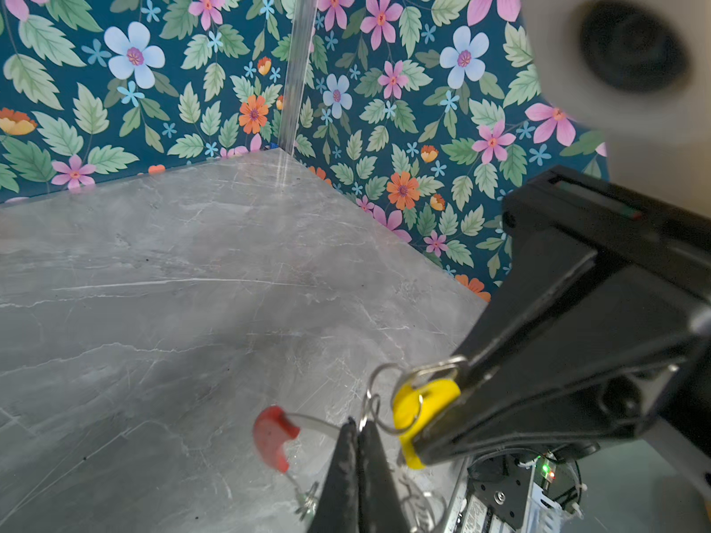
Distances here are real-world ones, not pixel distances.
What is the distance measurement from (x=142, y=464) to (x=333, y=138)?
2.313ft

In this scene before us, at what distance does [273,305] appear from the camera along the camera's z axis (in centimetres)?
46.5

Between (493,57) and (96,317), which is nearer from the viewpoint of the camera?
(96,317)

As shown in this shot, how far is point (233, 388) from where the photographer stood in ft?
1.20

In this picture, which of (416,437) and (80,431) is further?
(80,431)

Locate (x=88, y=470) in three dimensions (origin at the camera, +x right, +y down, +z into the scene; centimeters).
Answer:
(-25.0, 17.9, 28.0)

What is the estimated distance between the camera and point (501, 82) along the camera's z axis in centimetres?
52.6

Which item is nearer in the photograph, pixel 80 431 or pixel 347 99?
pixel 80 431

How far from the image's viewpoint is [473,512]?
1.152ft

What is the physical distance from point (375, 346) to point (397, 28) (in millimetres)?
569

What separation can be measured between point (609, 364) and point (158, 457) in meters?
0.38

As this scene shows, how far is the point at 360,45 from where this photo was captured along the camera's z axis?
0.64 meters

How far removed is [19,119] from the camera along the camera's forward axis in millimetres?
432

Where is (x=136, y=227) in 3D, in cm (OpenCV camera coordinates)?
(-35.3, -5.9, 48.8)

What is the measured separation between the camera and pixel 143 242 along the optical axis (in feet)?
1.55

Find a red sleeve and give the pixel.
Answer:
(272, 436)

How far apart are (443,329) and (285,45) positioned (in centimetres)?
68.4

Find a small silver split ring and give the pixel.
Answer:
[372,403]

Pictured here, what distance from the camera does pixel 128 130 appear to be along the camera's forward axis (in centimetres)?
54.5

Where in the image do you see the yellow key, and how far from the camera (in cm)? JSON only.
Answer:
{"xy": [416, 405], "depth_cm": 9.1}
